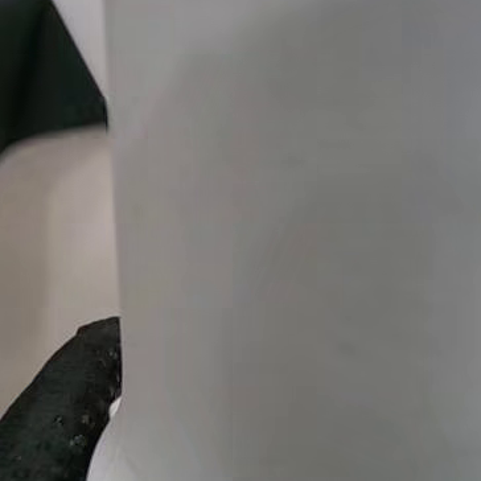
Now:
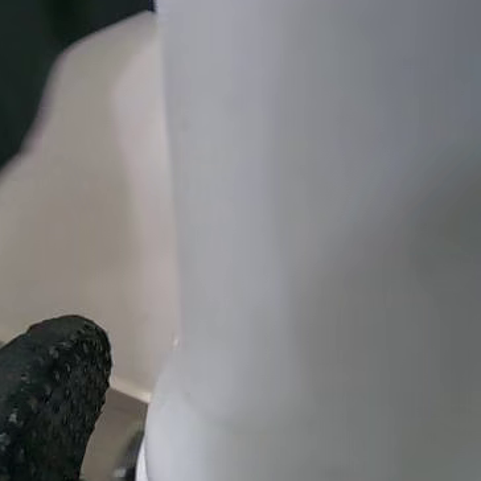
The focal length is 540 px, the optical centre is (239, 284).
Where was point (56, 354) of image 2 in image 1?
on the gripper
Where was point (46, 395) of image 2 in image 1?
on the gripper
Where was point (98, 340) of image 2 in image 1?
on the gripper
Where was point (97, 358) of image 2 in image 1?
on the gripper
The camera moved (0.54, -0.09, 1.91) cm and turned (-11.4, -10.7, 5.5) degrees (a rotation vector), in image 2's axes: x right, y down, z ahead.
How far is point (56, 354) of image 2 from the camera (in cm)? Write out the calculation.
In image 1: it moves with the camera, so can't triangulate
Depth by eye ≈ 7.9 cm
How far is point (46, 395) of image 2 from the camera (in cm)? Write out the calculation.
In image 1: it moves with the camera, so can't triangulate
Depth by eye ≈ 7.3 cm
